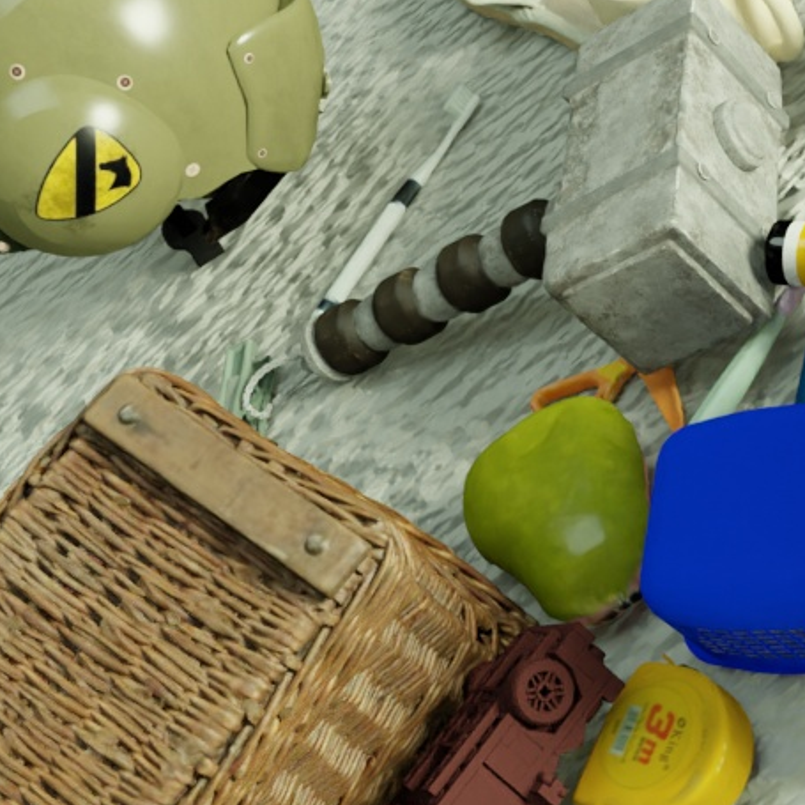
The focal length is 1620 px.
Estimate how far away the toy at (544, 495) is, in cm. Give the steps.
Edges: (572, 397), (572, 621)
Real size ≈ 9.6 cm
Size in the image = 621 - 397 = 224 px
Depth = focal length * real size / size in the image = 1620 * 9.6 / 224 = 69.4 cm
